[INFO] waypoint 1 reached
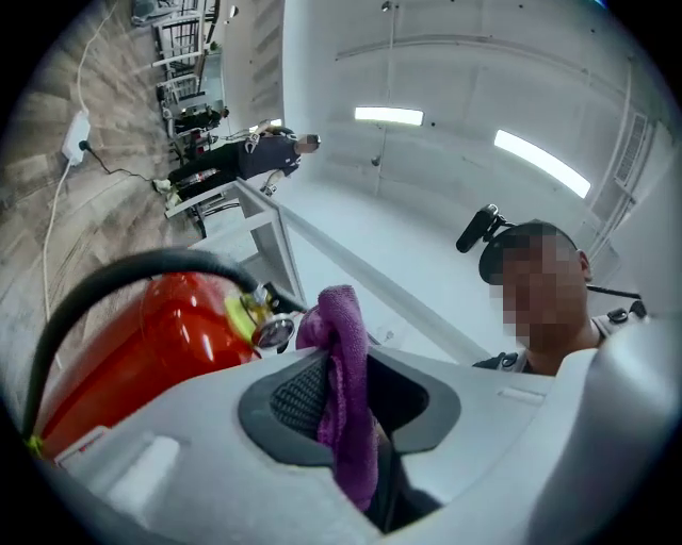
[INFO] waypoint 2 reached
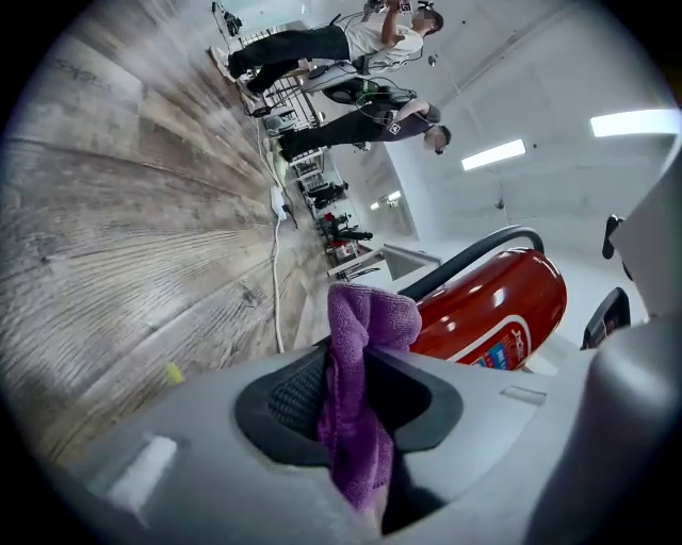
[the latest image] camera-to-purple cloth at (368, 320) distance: 0.3 feet
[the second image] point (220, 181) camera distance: 0.9 feet
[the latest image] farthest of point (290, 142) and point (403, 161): point (403, 161)
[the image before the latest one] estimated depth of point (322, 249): 6.7 feet
